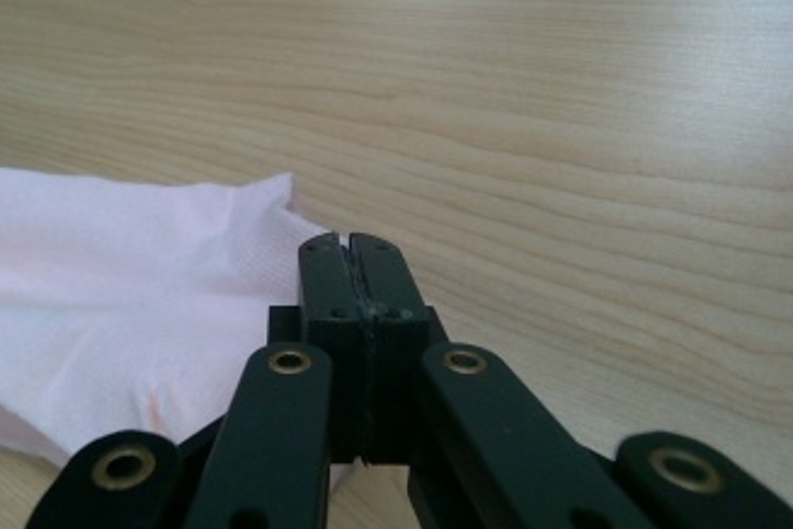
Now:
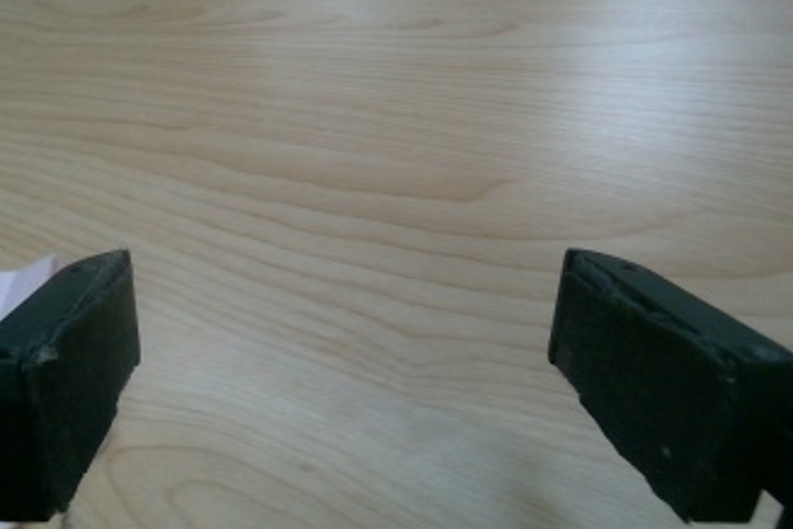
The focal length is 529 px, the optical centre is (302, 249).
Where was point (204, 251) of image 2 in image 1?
[456, 237]
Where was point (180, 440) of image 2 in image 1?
hidden
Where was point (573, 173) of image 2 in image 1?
out of view
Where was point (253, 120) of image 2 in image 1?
[477, 89]
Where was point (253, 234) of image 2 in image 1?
[511, 220]
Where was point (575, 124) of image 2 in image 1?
out of view
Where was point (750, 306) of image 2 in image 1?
out of view
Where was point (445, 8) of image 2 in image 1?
out of view
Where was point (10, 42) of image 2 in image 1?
[167, 2]
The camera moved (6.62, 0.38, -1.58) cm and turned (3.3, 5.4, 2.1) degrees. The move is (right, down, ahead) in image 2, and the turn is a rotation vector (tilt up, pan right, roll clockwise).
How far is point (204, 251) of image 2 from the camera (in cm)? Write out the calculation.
In image 1: (456, 237)
Lens distortion: small
With the camera's turn undone = (456, 237) rotated by (-3.3, -5.4, -2.1) degrees = (403, 263)
Shift in x = 403 - 204 = 199 px
Pixels from centre = 403 - 302 = 101 px
Depth = (focal length * move right - pixels from centre * move ahead) / shift = (529 * 6.62 - 101 * (-1.58)) / 199 = (3501.98 - (-159.58)) / 199 = 3661.56 / 199 = 18.4 cm
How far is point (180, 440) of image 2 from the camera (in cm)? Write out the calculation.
In image 1: hidden, so can't triangulate
Estimated depth ≈ 14.3 cm
